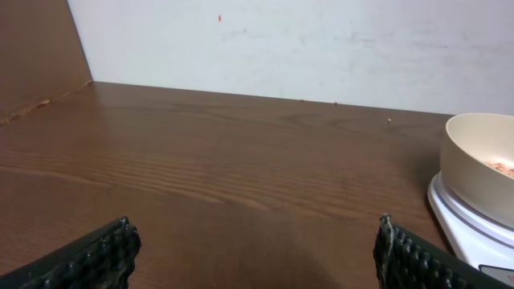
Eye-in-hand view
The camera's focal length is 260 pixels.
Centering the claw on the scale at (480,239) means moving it 9.0 inches right and 5.2 inches down.
